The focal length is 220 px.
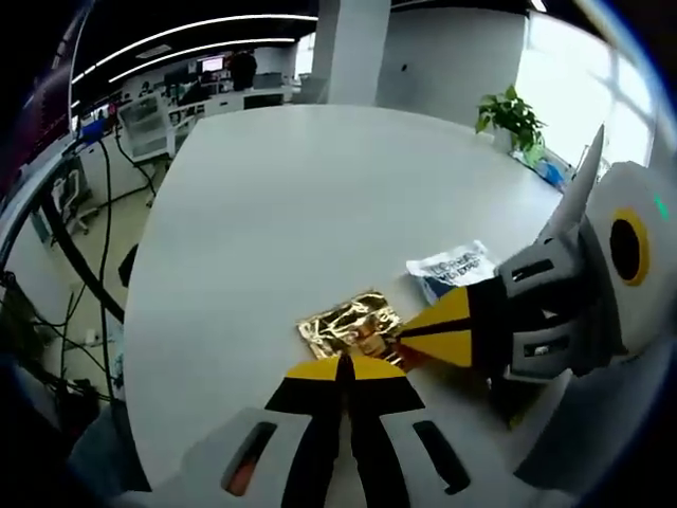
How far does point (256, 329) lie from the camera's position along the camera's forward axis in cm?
13.0

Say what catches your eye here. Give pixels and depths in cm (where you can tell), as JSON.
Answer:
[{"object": "round white table", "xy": [295, 200], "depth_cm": 23.8}, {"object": "potted plant", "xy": [512, 115]}, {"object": "crumpled gold foil packet", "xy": [349, 326], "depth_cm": 13.9}]

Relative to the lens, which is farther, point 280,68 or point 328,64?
point 280,68

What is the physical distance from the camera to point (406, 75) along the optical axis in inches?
100.36

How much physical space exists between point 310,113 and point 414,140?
0.381 m

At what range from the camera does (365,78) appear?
2.309 m

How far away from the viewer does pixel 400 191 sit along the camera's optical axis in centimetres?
28.4

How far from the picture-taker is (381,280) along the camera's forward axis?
17.0cm

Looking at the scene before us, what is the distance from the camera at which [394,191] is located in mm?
280

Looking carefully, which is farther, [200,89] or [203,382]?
[200,89]

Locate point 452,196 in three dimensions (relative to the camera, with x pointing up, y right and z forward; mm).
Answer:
(86, 163, 299)

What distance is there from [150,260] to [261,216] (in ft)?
0.407

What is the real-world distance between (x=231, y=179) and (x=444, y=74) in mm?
3326

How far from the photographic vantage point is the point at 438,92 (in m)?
2.298

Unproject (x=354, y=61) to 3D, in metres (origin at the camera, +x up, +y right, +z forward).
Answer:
(2.445, 0.154, 2.077)

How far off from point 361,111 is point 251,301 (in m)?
0.942

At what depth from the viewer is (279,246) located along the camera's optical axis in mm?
186

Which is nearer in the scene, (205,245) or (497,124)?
(205,245)
